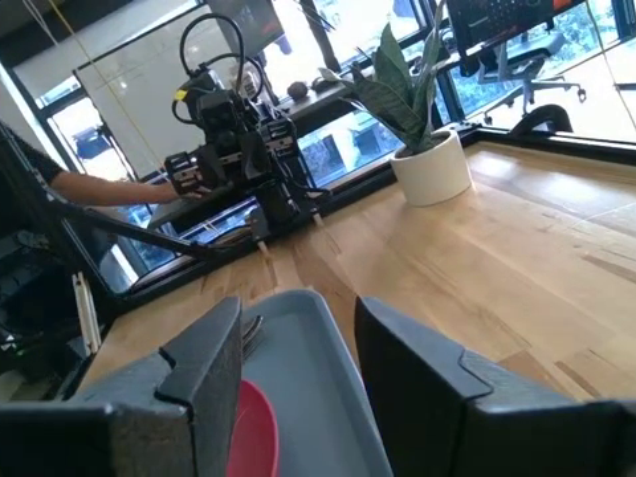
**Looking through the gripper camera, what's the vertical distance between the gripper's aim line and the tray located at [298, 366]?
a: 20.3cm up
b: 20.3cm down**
b

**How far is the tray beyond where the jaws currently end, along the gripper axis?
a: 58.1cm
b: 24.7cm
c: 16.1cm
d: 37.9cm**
b

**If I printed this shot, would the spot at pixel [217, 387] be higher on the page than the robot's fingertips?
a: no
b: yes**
a

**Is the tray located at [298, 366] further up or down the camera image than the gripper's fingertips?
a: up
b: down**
b

